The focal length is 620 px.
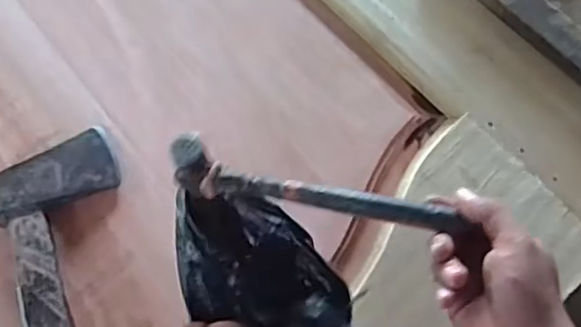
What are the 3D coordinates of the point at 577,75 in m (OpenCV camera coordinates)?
(0.292, -0.089, 0.588)

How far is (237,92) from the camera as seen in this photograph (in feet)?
2.191

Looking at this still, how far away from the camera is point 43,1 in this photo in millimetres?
753

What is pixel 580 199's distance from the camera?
1.859 feet

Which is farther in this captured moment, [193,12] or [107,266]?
[193,12]

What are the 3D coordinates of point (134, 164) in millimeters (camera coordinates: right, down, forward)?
(-152, -1, 650)

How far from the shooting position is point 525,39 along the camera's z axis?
2.017ft

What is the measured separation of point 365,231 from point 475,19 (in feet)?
0.853

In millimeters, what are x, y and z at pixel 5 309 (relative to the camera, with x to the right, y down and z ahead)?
(-260, 133, 633)

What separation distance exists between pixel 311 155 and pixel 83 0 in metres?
0.340

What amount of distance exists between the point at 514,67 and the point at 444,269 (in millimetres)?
284

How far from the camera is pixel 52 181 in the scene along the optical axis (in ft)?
2.118

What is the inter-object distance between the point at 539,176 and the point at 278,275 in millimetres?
268

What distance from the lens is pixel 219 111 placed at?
663 mm

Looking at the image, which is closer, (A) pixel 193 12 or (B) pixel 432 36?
(B) pixel 432 36

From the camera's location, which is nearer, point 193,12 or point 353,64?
point 353,64

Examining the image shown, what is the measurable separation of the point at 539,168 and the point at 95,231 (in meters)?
0.437

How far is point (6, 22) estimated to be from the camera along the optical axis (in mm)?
749

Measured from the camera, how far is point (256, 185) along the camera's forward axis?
0.482 meters

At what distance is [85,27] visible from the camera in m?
0.733

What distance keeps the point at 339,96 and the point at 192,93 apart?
0.157 m
